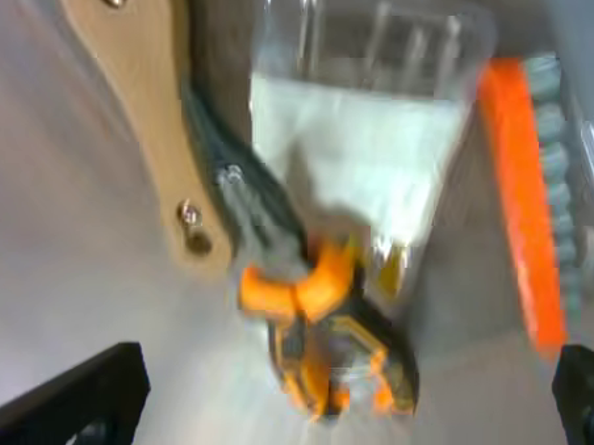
How far sideways, vertically and forward or back is the orange bristled brush @ 522,198 from the tool tip?
A) right: 63mm / up: 11mm / forward: 68mm
B) left: 63mm / up: 11mm / forward: 68mm
=> A
